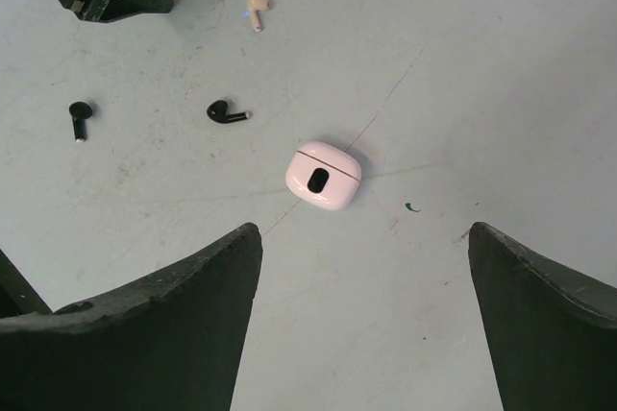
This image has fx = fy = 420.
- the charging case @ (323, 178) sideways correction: 2.9 centimetres left
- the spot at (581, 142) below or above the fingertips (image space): above
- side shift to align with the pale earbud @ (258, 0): 8.7 centimetres left
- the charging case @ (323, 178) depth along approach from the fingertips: 11.2 centimetres
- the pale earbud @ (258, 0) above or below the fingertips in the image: above
